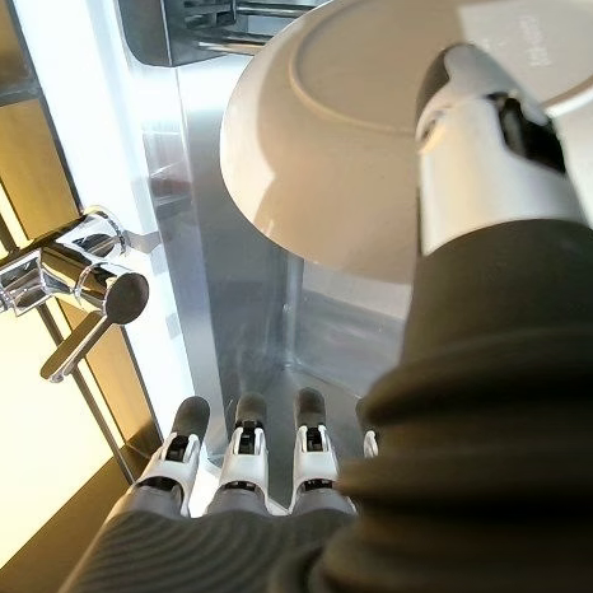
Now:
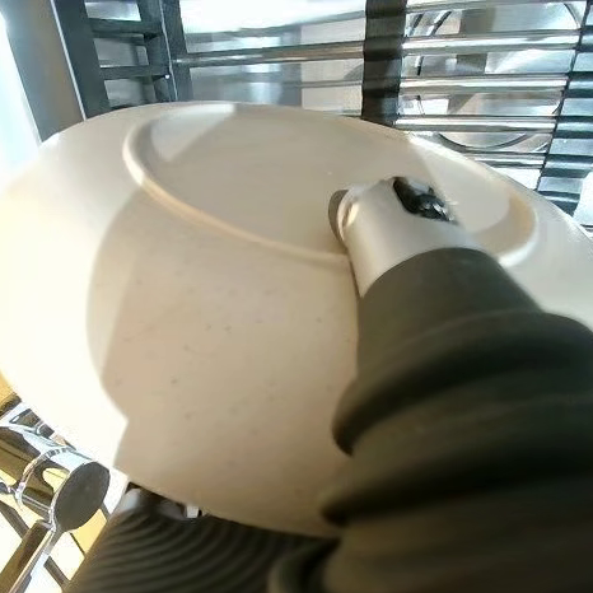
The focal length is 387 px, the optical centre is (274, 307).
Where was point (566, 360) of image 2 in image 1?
on the gripper
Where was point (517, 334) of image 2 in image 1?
on the gripper
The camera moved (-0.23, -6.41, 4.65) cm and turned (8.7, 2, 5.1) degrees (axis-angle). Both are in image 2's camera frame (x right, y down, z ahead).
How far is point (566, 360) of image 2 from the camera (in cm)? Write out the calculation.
In image 1: it moves with the camera, so can't triangulate
Depth by eye ≈ 4.9 cm
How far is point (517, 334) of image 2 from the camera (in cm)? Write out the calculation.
In image 1: it moves with the camera, so can't triangulate
Depth by eye ≈ 4.9 cm
